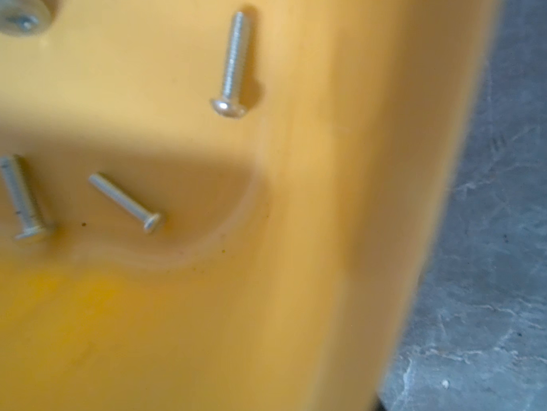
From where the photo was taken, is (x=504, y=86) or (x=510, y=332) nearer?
(x=504, y=86)

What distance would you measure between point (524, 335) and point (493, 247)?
39mm

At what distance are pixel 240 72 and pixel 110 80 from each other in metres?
0.036

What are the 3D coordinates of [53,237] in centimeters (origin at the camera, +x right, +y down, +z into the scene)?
(-6.5, 0.9, 8.9)

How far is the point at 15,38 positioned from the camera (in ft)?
0.249

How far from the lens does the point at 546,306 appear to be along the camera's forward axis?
91 millimetres

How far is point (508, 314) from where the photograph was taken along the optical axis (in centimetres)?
9.3

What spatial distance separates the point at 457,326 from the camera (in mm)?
96

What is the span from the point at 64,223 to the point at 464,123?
125 mm

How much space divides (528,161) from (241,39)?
94 millimetres

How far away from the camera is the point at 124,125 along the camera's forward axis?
3.17 inches

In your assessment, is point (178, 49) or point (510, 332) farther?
point (510, 332)

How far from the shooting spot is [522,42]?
0.069m

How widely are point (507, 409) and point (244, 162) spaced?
0.462 feet

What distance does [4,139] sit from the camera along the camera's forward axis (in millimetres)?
83

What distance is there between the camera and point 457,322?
0.095 m

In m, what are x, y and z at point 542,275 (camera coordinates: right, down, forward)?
(0.097, 0.024, 0.088)

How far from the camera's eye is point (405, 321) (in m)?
0.096

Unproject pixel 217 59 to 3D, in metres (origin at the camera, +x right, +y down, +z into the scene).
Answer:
(-0.015, -0.038, 0.074)

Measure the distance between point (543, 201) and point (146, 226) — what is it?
0.128 metres
